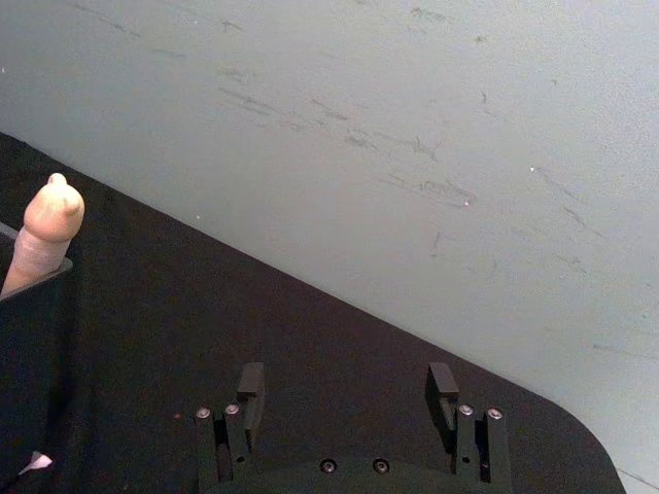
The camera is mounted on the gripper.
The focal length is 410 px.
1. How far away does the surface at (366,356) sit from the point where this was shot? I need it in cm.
about 38 cm
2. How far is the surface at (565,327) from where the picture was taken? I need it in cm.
about 40 cm
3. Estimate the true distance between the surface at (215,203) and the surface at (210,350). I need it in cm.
about 20 cm
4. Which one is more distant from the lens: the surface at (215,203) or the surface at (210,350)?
the surface at (215,203)
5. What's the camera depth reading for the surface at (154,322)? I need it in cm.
about 33 cm
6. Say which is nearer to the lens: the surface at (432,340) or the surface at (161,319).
the surface at (161,319)
